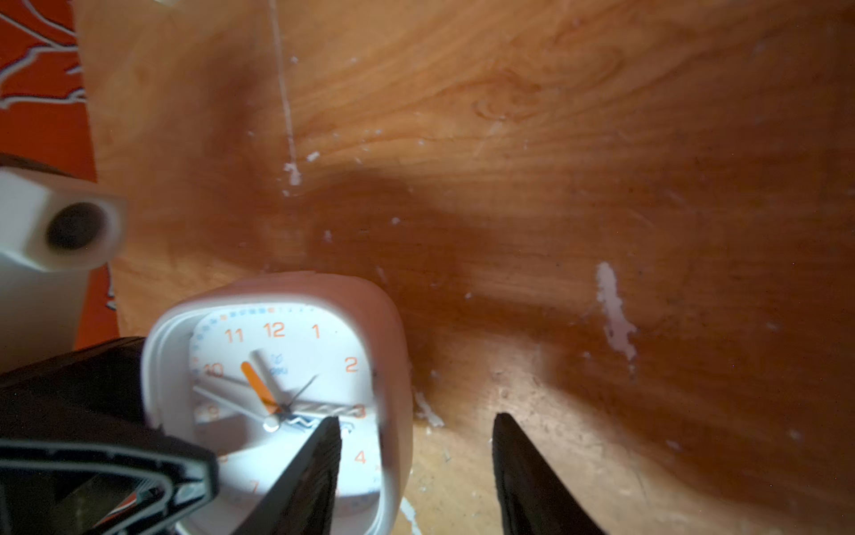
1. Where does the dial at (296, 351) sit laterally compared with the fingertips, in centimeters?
4.8 centimeters left
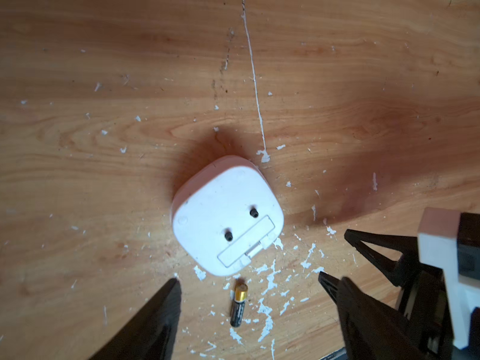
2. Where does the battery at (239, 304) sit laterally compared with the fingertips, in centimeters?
2.3 centimeters left
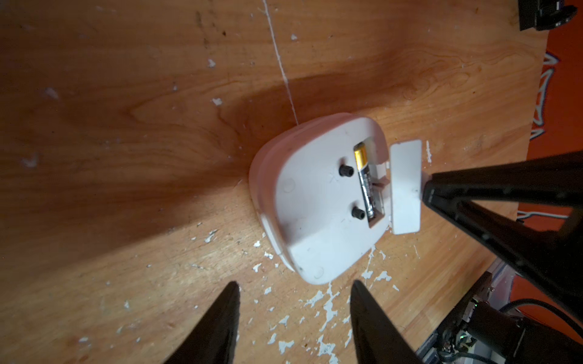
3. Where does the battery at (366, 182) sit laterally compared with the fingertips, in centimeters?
4.6 centimeters right
